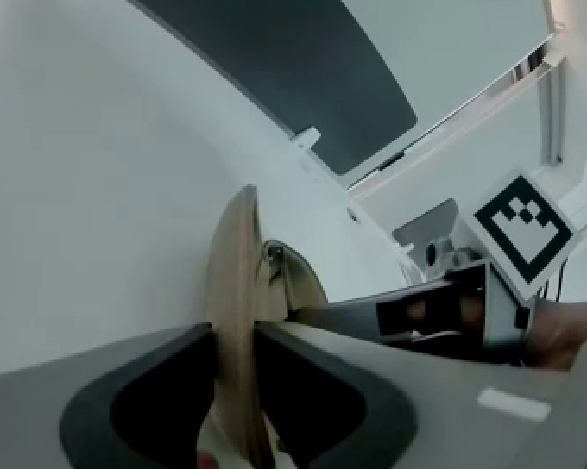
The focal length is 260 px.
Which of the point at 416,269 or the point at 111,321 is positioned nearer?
the point at 111,321

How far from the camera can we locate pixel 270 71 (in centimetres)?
43.6

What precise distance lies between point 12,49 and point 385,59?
78.5cm

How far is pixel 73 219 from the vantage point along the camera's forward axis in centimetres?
11.7

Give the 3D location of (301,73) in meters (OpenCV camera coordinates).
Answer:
(0.025, -0.306, 0.447)

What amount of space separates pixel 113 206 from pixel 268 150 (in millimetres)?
308

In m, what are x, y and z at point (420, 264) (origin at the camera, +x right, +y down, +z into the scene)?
(0.540, 0.134, 1.104)

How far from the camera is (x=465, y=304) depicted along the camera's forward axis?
14.8 cm

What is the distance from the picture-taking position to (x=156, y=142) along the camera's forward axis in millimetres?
205

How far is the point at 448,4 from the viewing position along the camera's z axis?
51.5cm

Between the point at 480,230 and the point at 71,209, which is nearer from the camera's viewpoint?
the point at 71,209

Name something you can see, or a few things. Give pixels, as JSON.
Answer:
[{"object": "lid", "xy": [237, 257]}]

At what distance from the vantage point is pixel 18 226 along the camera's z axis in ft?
0.29

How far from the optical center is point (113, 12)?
0.769 feet

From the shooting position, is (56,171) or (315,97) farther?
(315,97)

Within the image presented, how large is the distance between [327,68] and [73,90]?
439 millimetres

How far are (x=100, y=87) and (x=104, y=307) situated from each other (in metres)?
0.20

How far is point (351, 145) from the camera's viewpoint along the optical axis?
1.976 ft
